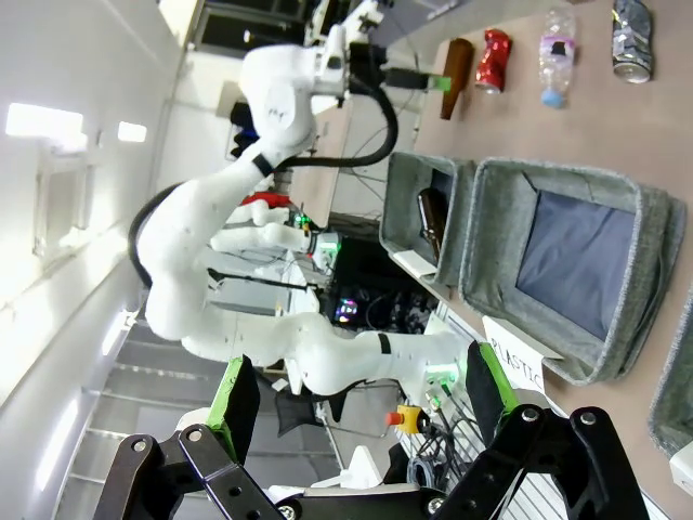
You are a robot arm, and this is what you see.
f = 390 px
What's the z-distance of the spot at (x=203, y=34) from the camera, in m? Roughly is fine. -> I'd say 4.70m.
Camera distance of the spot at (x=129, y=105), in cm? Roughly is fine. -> Close to 348cm.
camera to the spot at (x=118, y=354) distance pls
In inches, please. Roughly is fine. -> The spot at (x=118, y=354) sits about 160in away.
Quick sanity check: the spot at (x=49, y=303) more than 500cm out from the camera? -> No
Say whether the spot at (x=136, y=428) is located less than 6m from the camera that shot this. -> Yes
